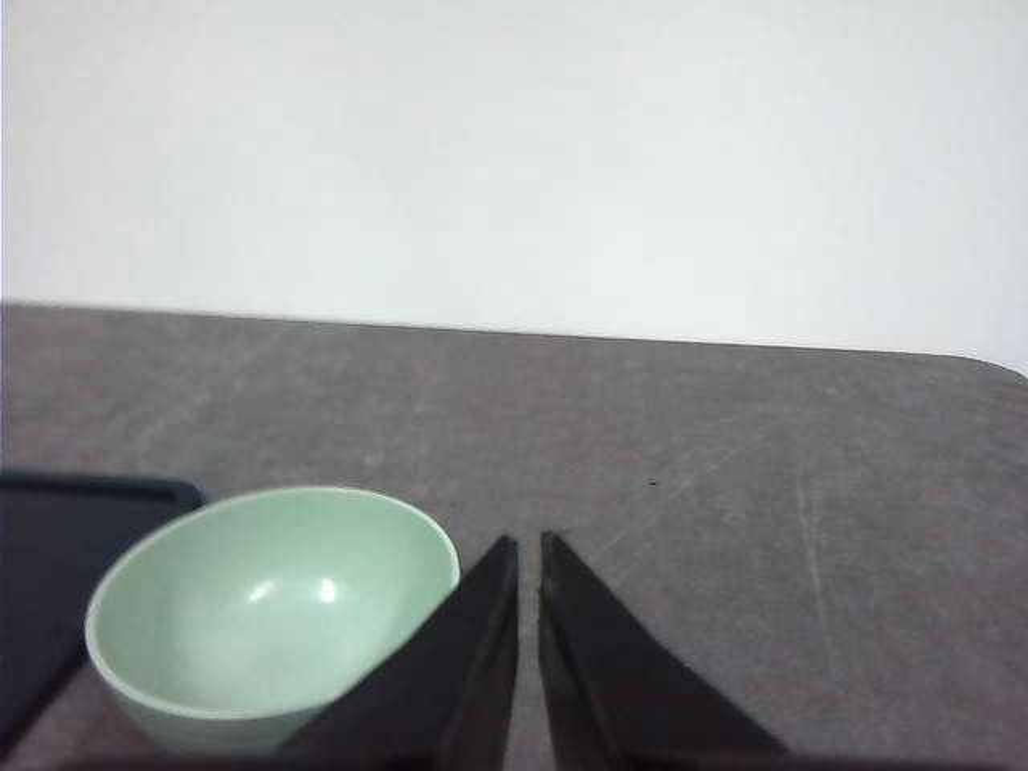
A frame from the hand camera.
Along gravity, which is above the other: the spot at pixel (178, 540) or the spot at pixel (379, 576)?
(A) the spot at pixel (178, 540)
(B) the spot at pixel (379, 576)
A
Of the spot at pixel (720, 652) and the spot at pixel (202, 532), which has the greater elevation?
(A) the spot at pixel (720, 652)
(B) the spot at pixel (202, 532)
B
